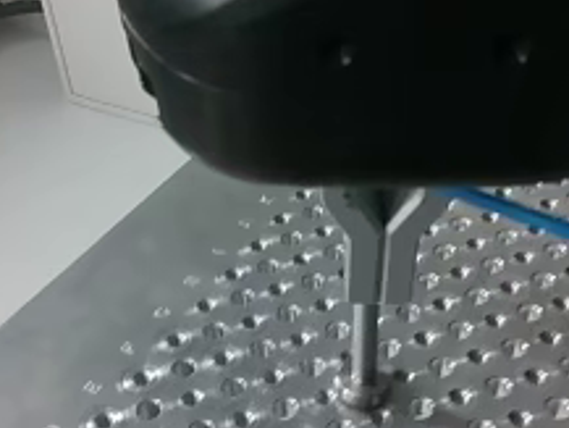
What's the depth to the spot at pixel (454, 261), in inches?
12.5 in
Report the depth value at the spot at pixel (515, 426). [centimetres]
25.3 cm
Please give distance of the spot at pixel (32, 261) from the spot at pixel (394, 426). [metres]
1.211 m
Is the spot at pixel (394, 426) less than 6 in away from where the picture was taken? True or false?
false
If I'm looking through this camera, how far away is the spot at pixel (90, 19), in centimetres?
159.5 cm
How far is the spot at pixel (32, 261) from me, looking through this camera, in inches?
54.1 in
